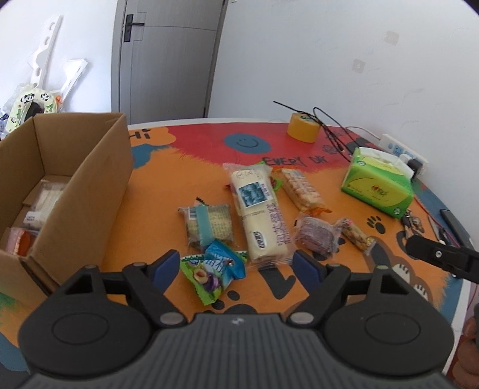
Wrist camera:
### Give the position of the small green-and-blue candy packet in the camera frame (x right, y down, z forward), in inches.
(-0.8, 2.4, 7.2)

### pos of the orange-ended biscuit bar relative to cam, x right, y down, z forward, in inches
(3.7, -0.7, 12.1)

### What is the position of the long white cake roll in inches, measured from the camera along the axes x right, y down, z forward?
(1.0, 0.4, 9.3)

